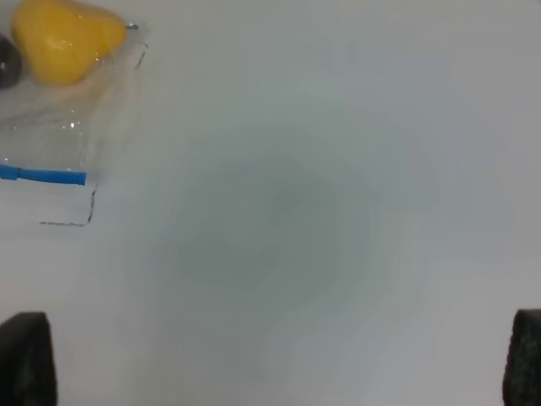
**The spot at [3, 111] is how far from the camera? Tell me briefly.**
Looking through the camera, the spot at [3, 111] is about 51.1 cm away.

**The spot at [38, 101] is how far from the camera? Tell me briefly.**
Looking through the camera, the spot at [38, 101] is about 52.1 cm away.

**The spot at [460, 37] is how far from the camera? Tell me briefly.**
Looking through the camera, the spot at [460, 37] is about 63.0 cm away.

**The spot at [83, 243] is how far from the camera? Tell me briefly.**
Looking through the camera, the spot at [83, 243] is about 43.7 cm away.

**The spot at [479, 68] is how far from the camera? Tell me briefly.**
Looking through the camera, the spot at [479, 68] is about 60.0 cm away.

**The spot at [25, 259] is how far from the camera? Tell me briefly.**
Looking through the camera, the spot at [25, 259] is about 42.6 cm away.

